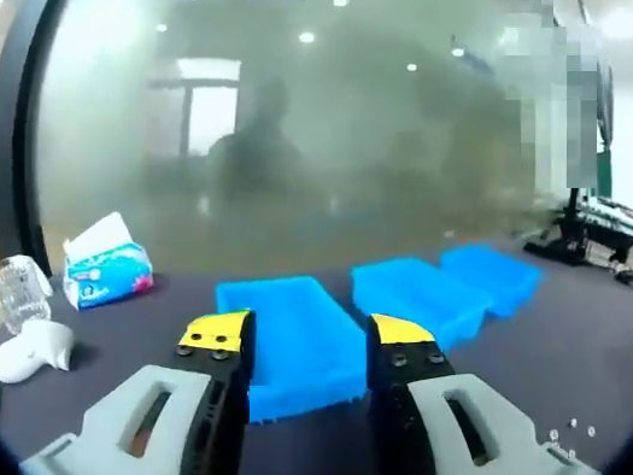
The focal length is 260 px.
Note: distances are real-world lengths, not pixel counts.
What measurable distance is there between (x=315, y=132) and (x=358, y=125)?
86 millimetres

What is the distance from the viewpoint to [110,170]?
304 mm

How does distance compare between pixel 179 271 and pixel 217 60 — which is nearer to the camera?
pixel 217 60

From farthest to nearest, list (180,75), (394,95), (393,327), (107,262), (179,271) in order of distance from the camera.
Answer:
1. (394,95)
2. (179,271)
3. (180,75)
4. (107,262)
5. (393,327)

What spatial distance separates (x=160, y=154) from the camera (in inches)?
13.03

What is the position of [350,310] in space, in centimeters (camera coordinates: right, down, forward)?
(4.6, 10.0, 34.0)

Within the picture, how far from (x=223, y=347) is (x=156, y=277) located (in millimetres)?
368

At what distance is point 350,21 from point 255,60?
208mm

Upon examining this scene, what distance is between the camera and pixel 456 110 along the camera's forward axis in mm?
497

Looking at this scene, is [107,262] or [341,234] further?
[341,234]

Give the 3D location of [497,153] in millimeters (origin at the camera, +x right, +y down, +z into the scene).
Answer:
(541, -231, 593)

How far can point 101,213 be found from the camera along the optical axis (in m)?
0.318

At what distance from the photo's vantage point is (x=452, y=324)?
0.732 ft

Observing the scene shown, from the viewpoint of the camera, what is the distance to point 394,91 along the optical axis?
0.430 meters

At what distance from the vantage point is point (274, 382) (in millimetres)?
157

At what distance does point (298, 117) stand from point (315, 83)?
0.225 ft

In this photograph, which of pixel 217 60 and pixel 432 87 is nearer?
pixel 217 60

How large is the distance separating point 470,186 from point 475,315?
1.541ft

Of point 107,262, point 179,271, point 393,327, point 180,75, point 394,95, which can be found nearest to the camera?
point 393,327

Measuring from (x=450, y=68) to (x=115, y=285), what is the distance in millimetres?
786

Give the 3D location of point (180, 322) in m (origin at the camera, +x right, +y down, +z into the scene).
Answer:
(-0.167, 0.110, 0.273)

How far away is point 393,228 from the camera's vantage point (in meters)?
0.529

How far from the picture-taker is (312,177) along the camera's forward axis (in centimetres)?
43.2
